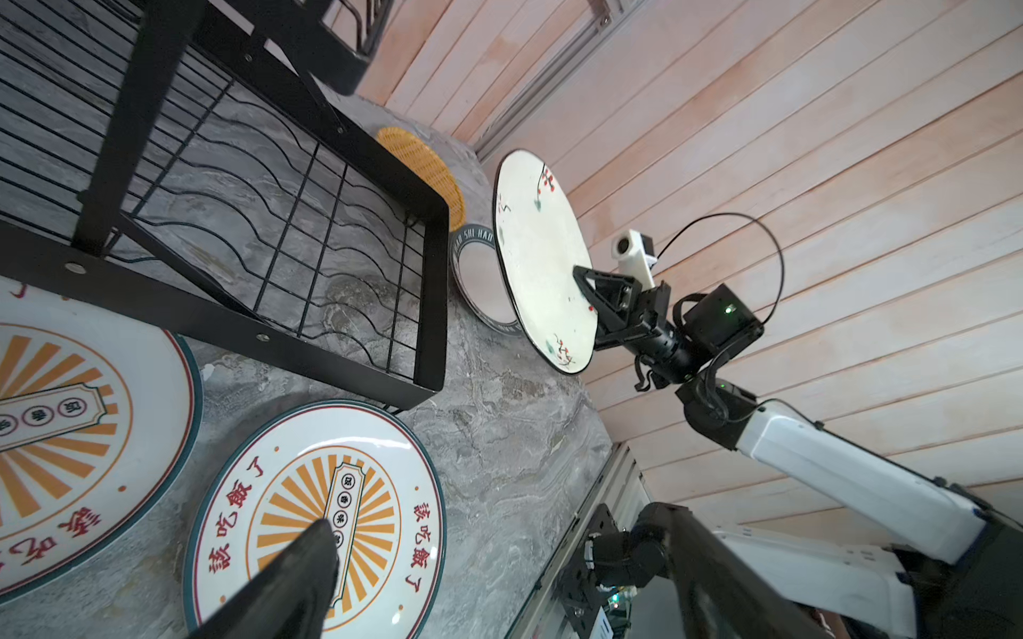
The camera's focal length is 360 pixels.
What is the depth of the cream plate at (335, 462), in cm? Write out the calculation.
Real span ≈ 19.6 cm
Edges: (200, 511), (444, 524)
Span in pixels = sqrt((444 - 200)^2 + (524 - 511)^2) = 244 px
Distance from the camera = focal length * real span / span in pixels = 360 * 19.6 / 244 = 28.9 cm
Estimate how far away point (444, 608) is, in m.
0.344
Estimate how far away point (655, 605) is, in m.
0.620
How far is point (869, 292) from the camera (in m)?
0.588
